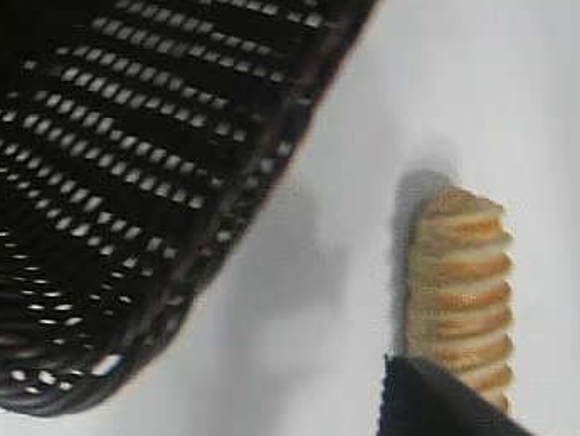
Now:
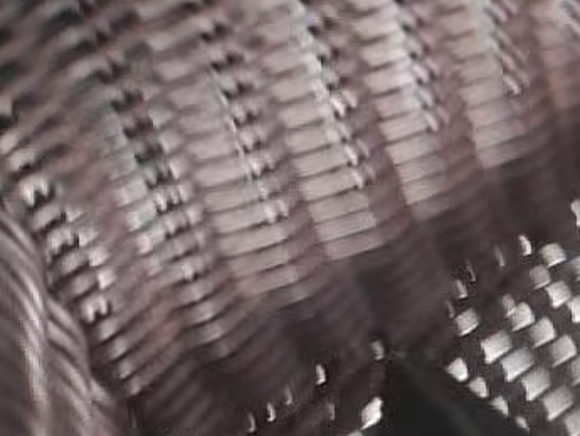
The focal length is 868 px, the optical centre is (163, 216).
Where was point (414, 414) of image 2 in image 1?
on the gripper
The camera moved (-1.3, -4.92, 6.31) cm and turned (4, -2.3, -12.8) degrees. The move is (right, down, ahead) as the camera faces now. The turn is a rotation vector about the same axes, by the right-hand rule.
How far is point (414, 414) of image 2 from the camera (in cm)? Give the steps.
In image 1: it moves with the camera, so can't triangulate
Depth by eye ≈ 10.6 cm
